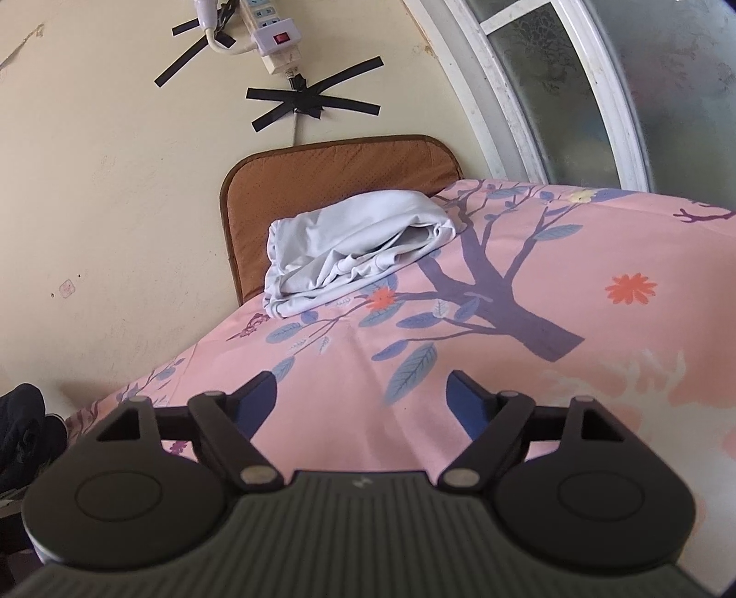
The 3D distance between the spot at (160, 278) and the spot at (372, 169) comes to 0.362 m.
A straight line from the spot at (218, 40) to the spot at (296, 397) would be 0.514 m long.
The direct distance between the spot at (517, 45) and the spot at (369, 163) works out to 0.303 m.
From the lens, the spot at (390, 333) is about 0.244 m away.
